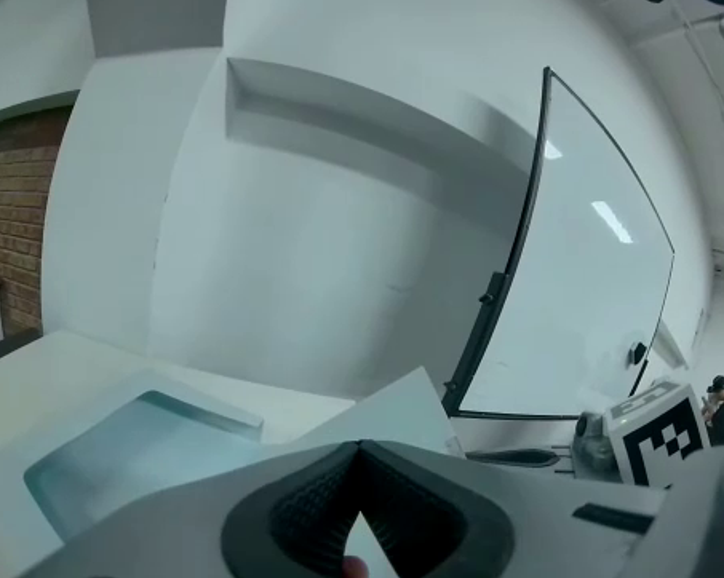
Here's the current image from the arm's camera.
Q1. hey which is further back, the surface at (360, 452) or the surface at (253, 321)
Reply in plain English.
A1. Out of the surface at (360, 452) and the surface at (253, 321), the one further from the camera is the surface at (253, 321).

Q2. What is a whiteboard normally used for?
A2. It is used for writing or drawing with markers that can be wiped off.

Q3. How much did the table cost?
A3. The photo can't tell.

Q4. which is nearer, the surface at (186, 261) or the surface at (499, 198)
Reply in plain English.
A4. Of the surface at (499, 198) and the surface at (186, 261), the one nearer the lens is the surface at (186, 261).

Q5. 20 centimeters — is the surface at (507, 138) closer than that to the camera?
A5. no

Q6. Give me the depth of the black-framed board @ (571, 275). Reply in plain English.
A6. By my estimate, the black-framed board @ (571, 275) is 50.7 centimeters from the camera.

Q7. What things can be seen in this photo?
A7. A whiteboard, a white table, a pale tray-like container, a cube with a black-and-white marker, a brick wall section and dark gripper fingers are in view.

